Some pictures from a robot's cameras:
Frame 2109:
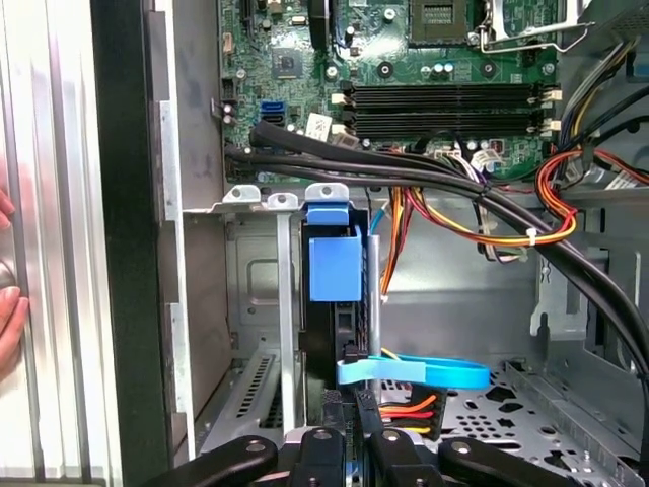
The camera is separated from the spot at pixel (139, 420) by fifteen centimetres.
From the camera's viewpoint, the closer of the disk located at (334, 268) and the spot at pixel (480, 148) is the disk located at (334, 268).
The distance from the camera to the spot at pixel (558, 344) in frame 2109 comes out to twenty-nine centimetres.
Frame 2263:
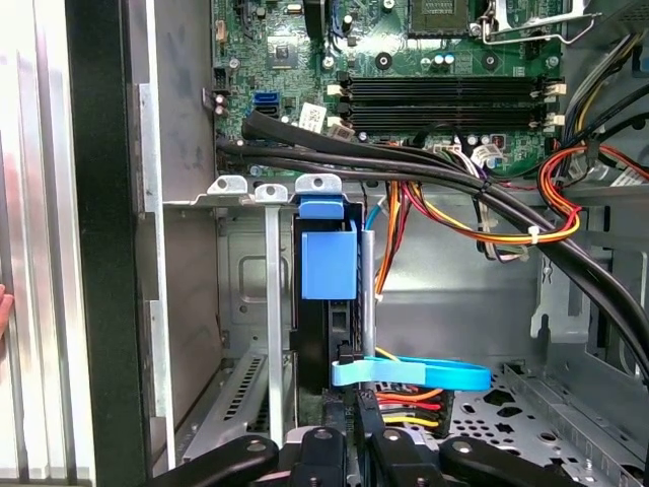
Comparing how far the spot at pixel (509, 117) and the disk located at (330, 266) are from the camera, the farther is the spot at pixel (509, 117).
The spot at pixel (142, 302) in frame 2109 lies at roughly fifteen centimetres from the camera.
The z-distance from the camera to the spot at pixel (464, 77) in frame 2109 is twenty-nine centimetres.
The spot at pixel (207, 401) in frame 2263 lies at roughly twenty-four centimetres from the camera.
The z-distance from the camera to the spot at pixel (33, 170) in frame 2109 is thirty-two centimetres.
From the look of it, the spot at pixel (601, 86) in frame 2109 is twenty-nine centimetres from the camera.
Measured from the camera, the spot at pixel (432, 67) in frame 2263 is twenty-eight centimetres away.
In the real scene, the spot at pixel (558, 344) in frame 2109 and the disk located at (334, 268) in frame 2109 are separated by twenty-two centimetres, point to point.
